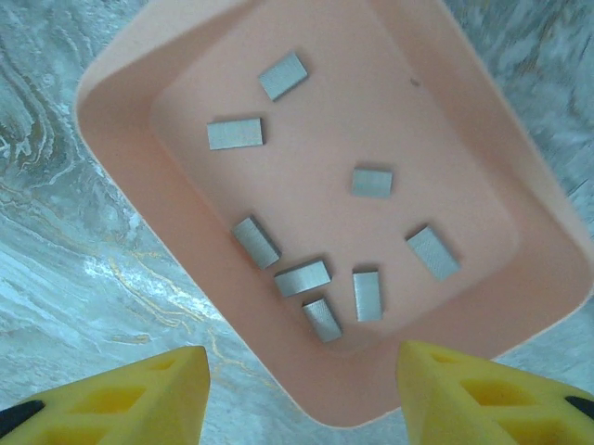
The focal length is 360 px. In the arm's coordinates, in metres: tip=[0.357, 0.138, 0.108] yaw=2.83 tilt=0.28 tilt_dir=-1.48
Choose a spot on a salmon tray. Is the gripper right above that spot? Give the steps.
Salmon tray: pixel (121, 111)
Going straight down, the gripper lands at: (320, 260)
Offset right in the image ≈ -0.084 m
Offset up in the image ≈ 0.072 m
Image right, in the arm's axes = (cos(yaw), sin(yaw)) = (cos(2.83), sin(2.83)) = (-0.952, 0.307)
Image up, in the arm's axes = (-sin(yaw), cos(yaw)) = (-0.307, -0.952)
Move = offset right × image right + offset up × image up = -0.084 × (-0.952, 0.307) + 0.072 × (-0.307, -0.952) = (0.058, -0.094) m
New position = tip + move = (0.357, 0.138) + (0.058, -0.094) = (0.415, 0.044) m
Distance to move = √(0.058² + (-0.094)²) = 0.110 m
Lined up (within 0.02 m)? 0.110 ≥ 0.02, so no
